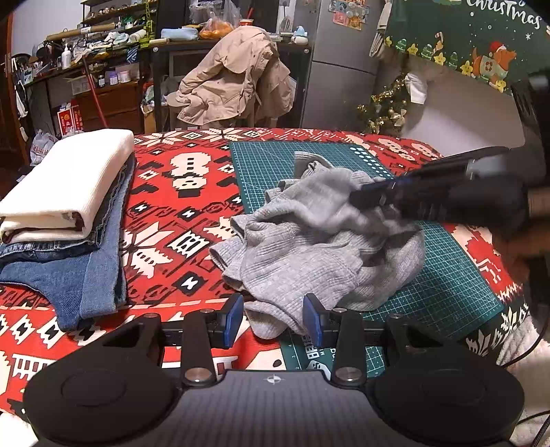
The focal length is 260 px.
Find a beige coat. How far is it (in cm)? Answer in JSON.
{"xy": [241, 79], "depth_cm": 91.1}
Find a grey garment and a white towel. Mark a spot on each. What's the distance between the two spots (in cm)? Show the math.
Grey garment: at (306, 242), depth ≈ 20.2 cm
White towel: at (83, 176), depth ≈ 22.1 cm
Offset across the image ≈ 24.9 cm
Depth offset = 22.1 - 20.2 = 1.9 cm
Straight-line distance = √(offset across the image² + depth offset²) = √(24.9² + 1.9²) = 25.0 cm
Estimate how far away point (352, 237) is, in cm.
19.4
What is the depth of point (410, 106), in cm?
129.5
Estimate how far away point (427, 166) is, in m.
0.178
